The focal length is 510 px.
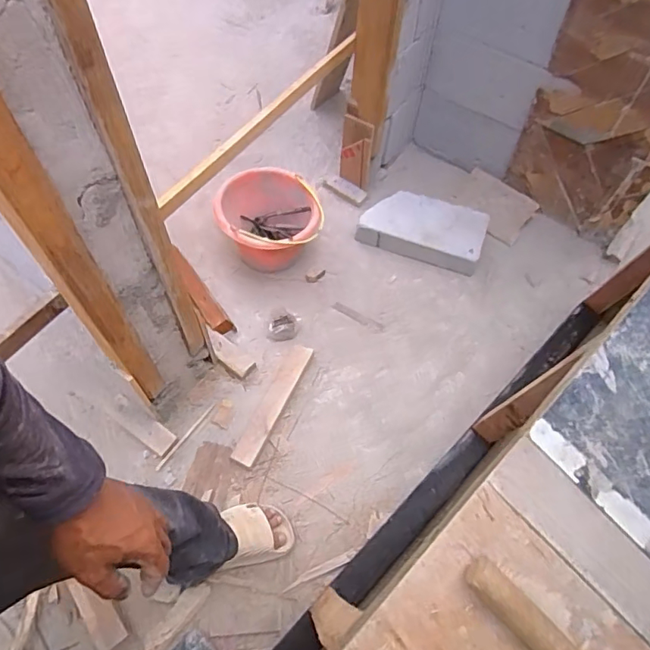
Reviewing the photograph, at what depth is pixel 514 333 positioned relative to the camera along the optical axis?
1456mm

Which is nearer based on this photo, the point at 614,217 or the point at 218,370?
the point at 218,370

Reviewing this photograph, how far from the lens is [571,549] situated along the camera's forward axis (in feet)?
1.990

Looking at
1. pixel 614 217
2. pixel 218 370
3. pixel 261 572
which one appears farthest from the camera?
pixel 614 217

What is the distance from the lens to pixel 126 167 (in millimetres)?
725

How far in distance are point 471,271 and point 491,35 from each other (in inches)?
25.29

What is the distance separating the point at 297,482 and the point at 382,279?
64.1 centimetres

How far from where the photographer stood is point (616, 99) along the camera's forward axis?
129.5 cm

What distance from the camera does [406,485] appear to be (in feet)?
4.001

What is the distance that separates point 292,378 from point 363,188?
0.681 m

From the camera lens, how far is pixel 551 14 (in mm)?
1259

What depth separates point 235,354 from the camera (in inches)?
53.52

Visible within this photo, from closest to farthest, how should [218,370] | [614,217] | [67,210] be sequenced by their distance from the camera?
[67,210] < [218,370] < [614,217]

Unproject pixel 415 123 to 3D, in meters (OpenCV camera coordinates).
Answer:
(0.302, -0.672, 1.706)

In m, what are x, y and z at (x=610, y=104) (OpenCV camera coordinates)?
(0.732, -0.564, 1.310)

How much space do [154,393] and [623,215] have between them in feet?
4.588

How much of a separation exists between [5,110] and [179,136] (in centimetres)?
145.5

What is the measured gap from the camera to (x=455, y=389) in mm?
1371

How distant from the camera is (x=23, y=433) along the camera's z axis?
380 mm

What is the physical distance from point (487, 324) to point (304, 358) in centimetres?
54.6

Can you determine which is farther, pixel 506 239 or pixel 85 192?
pixel 506 239

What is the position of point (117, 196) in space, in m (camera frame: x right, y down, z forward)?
(-0.303, -0.187, 0.743)

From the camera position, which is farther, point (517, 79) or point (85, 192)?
point (517, 79)
